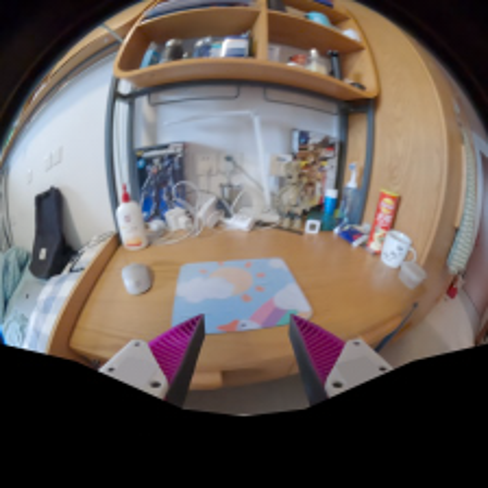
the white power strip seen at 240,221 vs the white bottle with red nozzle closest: the white bottle with red nozzle
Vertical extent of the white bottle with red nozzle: 112 millimetres
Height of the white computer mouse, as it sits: 23 millimetres
